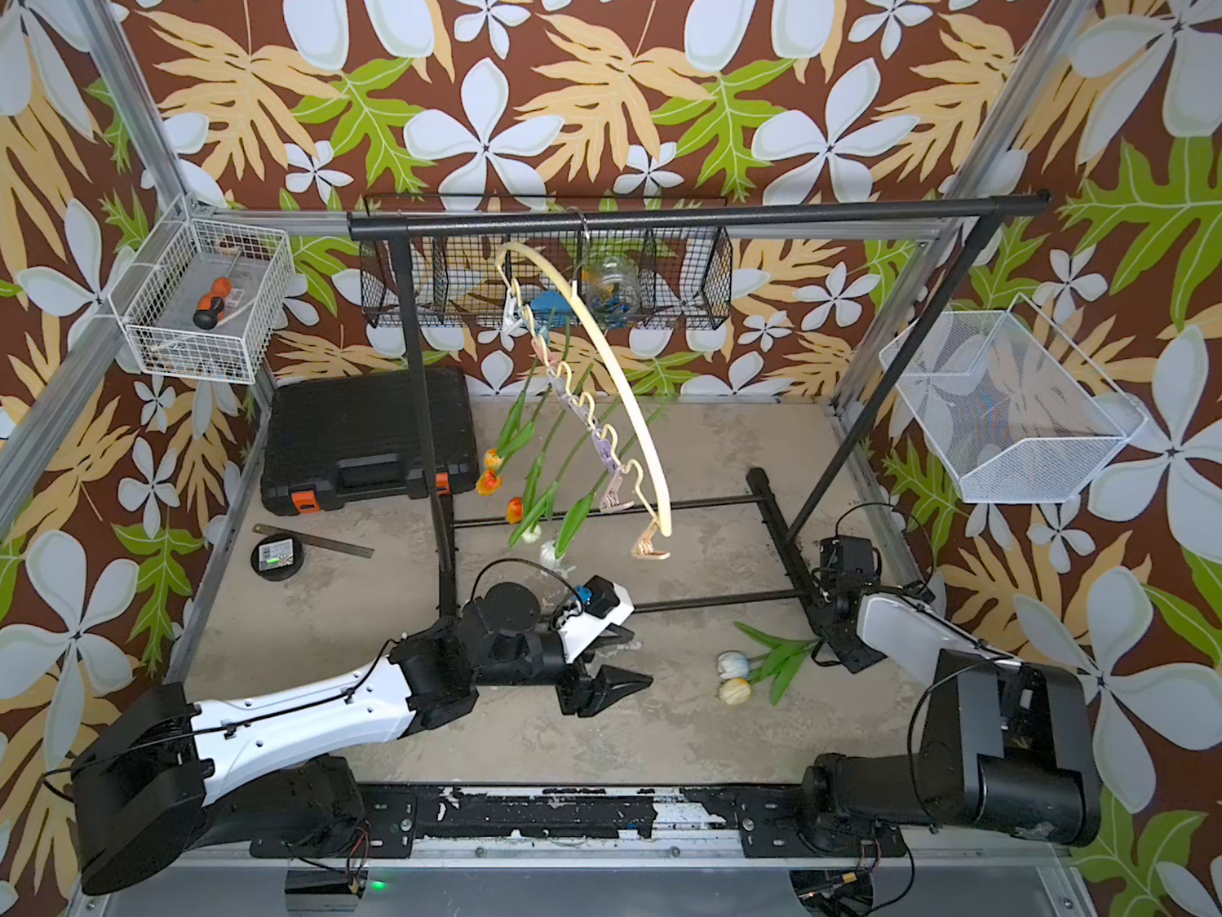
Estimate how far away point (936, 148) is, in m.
0.882
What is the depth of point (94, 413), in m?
0.755
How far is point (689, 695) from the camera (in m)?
0.866
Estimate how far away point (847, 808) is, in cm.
62.8
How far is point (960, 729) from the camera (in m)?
0.445
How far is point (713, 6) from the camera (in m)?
0.741
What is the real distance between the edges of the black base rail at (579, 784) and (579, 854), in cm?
7.7
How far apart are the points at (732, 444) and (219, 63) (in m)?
1.017
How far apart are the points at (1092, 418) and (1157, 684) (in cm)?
29.4
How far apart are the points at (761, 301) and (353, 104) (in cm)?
74.7
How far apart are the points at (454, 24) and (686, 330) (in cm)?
63.0
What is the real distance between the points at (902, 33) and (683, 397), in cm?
67.4
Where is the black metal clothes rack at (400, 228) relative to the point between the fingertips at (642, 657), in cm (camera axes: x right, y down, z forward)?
-23.8, -42.1, -18.2
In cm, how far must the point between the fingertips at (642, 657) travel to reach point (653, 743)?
22.4
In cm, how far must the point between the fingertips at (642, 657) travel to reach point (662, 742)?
22.5
